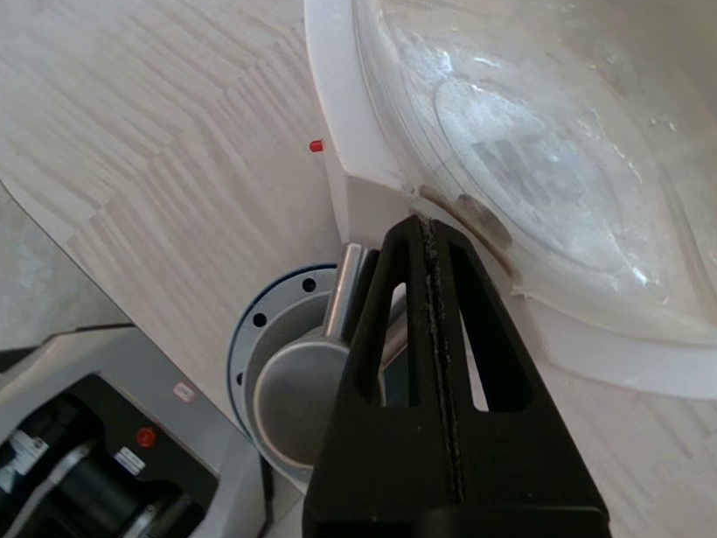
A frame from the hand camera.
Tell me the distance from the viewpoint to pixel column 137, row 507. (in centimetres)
89.0 cm.
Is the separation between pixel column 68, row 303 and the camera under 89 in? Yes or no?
Yes
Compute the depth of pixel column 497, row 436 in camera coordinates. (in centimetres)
Approximately 7.9 cm.
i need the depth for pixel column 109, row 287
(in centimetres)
About 37.6 cm.
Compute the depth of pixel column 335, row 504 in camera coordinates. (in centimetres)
About 6.9 cm.
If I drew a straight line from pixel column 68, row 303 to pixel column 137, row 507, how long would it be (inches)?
It comes to 17.4 in.
